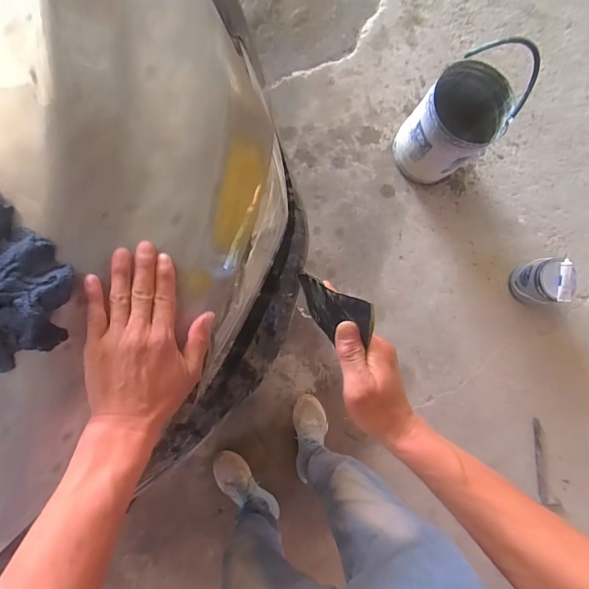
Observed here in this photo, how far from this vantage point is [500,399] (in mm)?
1499

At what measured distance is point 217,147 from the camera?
0.42m

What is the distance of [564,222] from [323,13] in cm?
136.8

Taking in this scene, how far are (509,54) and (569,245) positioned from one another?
0.89m

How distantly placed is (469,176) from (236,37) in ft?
4.17

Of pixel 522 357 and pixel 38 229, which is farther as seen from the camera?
pixel 522 357

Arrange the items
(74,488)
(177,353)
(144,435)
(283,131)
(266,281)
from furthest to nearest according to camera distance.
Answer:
(283,131), (266,281), (177,353), (144,435), (74,488)

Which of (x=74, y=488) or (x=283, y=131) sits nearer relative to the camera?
(x=74, y=488)

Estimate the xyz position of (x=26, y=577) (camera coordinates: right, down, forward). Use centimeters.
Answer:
(-18.9, 19.9, 26.2)

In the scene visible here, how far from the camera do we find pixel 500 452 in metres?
1.45

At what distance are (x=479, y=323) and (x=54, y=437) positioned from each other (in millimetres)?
1523

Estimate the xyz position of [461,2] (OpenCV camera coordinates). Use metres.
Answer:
(0.739, -1.292, 1.651)

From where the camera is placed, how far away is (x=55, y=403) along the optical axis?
36.6 cm

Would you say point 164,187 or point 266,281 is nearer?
point 164,187

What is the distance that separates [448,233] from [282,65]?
3.212 feet

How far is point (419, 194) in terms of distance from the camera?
1.54 meters

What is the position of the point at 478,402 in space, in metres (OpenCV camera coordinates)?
(0.732, 0.428, 1.481)

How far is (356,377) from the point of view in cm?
35.7

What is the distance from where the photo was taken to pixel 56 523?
0.29 m

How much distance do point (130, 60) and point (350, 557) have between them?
0.83 metres

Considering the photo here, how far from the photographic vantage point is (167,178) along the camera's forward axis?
39.5cm

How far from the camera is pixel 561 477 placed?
4.891 feet

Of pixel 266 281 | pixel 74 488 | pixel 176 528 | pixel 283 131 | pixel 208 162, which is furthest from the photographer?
pixel 283 131
